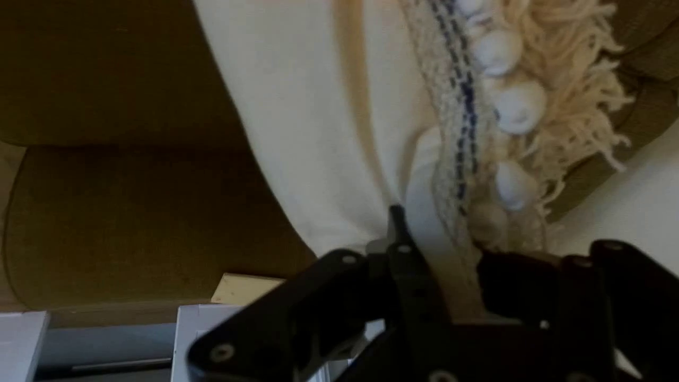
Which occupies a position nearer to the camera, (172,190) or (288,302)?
(288,302)

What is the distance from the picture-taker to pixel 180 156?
0.834 m

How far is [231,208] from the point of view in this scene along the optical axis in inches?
32.52

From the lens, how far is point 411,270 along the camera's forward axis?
0.115 meters

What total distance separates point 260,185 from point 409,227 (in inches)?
28.82

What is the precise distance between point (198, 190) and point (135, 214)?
0.416ft

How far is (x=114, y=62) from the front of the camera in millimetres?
551

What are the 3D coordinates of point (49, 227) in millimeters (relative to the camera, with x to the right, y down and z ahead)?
(-555, 66, 738)

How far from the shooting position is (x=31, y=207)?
743 millimetres

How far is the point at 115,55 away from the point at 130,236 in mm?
374

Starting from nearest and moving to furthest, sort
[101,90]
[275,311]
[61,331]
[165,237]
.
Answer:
[275,311] → [101,90] → [165,237] → [61,331]

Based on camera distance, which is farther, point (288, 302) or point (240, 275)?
point (240, 275)

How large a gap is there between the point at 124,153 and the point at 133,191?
0.287 feet

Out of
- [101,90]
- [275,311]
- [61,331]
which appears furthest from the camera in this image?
[61,331]

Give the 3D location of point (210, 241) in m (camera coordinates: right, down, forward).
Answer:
(-0.274, 0.102, 0.809)

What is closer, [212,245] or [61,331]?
[212,245]

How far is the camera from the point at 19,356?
2459mm

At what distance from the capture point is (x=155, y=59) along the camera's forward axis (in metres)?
0.558

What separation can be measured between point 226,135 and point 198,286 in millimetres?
332

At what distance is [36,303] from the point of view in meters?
0.788

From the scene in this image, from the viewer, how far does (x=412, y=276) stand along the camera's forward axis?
0.351 feet

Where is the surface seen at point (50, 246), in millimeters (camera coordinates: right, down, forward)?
(-552, 103, 737)
